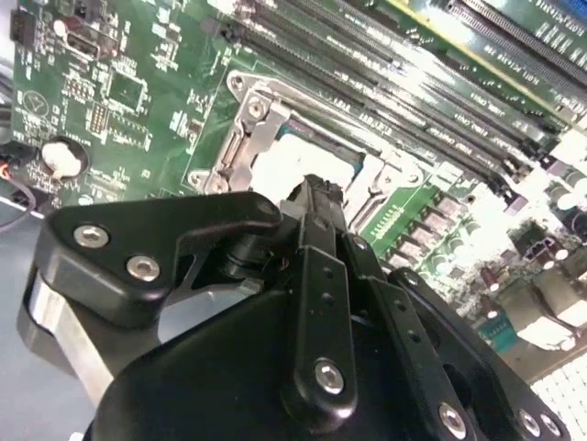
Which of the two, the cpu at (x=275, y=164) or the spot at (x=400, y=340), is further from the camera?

cpu at (x=275, y=164)

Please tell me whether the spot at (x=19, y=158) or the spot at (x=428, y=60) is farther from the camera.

spot at (x=19, y=158)

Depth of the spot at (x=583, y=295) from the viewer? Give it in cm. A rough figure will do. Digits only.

18

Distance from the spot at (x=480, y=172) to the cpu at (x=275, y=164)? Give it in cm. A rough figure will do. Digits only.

10

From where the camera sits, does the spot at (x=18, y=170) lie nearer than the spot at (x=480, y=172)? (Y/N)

N

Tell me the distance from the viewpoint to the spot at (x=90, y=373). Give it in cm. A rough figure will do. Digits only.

6

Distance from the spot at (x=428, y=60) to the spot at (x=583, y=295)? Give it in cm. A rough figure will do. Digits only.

14

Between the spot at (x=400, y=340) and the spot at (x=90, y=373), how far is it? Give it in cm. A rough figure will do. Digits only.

6

